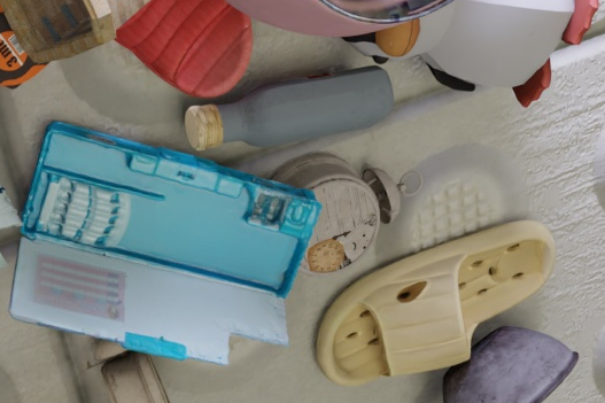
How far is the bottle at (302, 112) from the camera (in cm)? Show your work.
Edge pixels: (185, 135), (393, 90)
Real size across the view ≈ 17.0 cm
Size in the image = √((393 − 185)² + (135 − 90)²) = 213 px
Focal length ≈ 1050 px
Depth = focal length × real size / size in the image = 1050 × 17.0 / 213 = 83.8 cm
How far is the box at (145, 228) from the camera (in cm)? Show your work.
Edge pixels: (21, 216), (293, 285)
Real size across the view ≈ 22.2 cm
Size in the image = √((293 − 21)² + (285 − 216)²) = 281 px
Depth = focal length × real size / size in the image = 1050 × 22.2 / 281 = 83.0 cm
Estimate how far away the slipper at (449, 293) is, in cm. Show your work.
Edge pixels: (315, 352), (553, 266)
Real size across the view ≈ 23.8 cm
Size in the image = √((553 − 315)² + (352 − 266)²) = 253 px
Depth = focal length × real size / size in the image = 1050 × 23.8 / 253 = 98.8 cm
